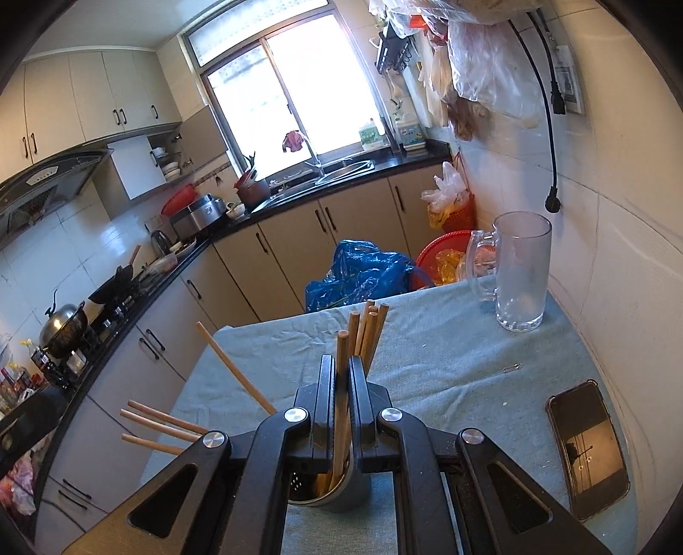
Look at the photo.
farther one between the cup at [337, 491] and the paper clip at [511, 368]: paper clip
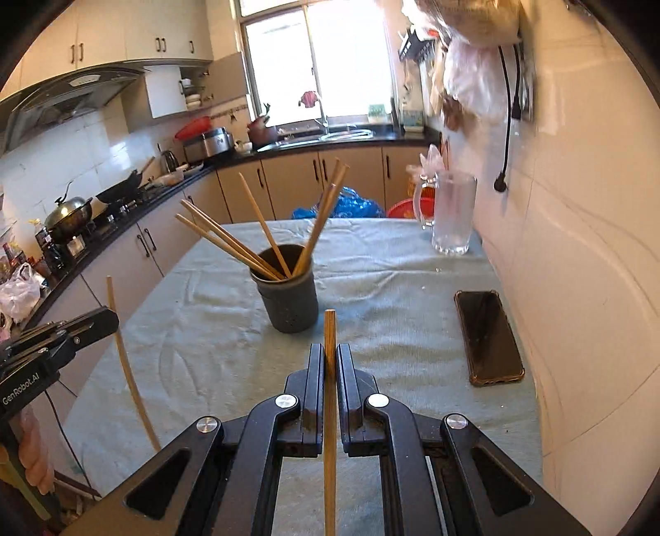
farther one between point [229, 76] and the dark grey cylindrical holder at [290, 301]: point [229, 76]
